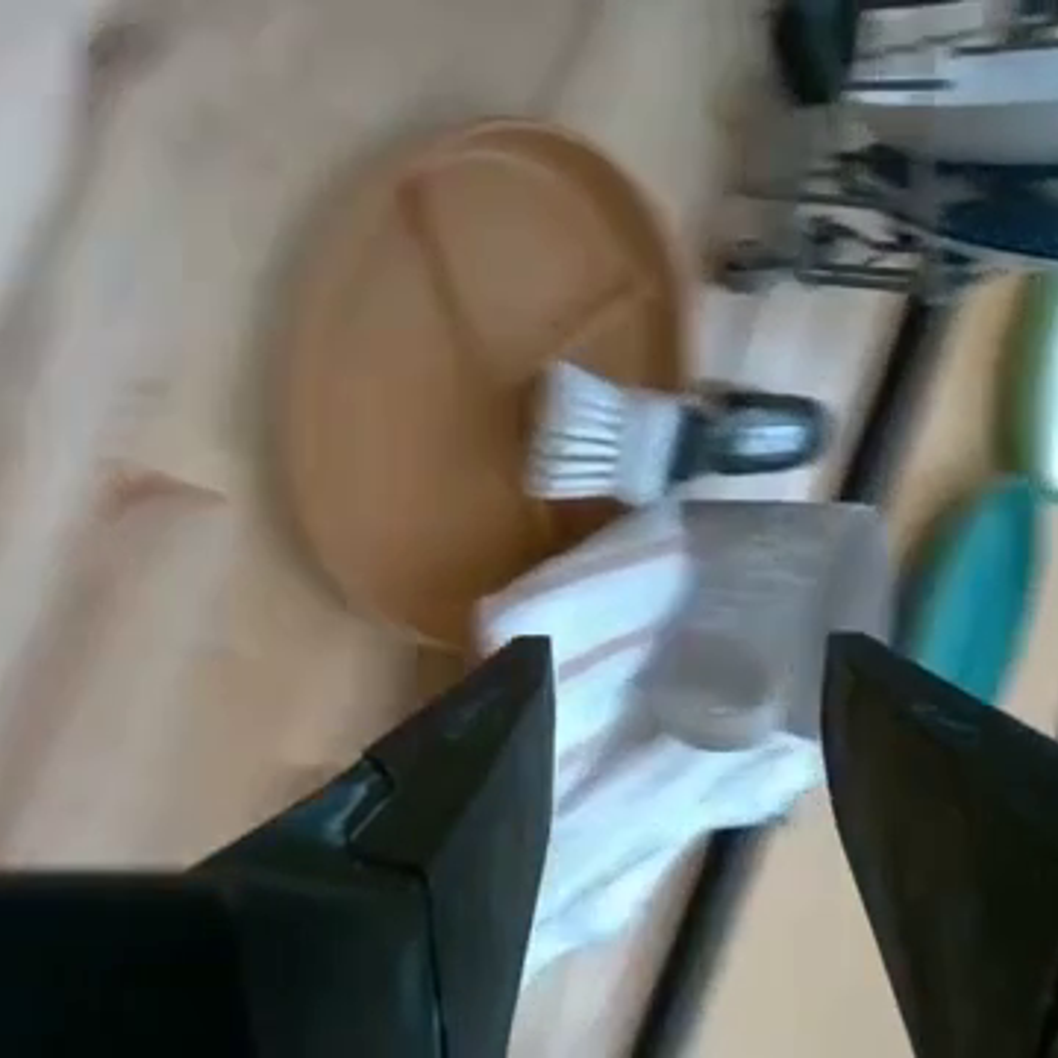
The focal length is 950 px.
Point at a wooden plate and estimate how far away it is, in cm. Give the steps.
Location: (498, 265)
Endpoints: (352, 602), (587, 145)
Apparent span = sqrt((587 - 352)^2 + (602 - 145)^2) = 514 px
Actual span: about 18.1 cm
Distance from the camera = focal length * actual span / apparent span = 950 * 18.1 / 514 = 33.5 cm
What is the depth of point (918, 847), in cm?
8.6
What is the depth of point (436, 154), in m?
0.307
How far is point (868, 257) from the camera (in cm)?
44.2
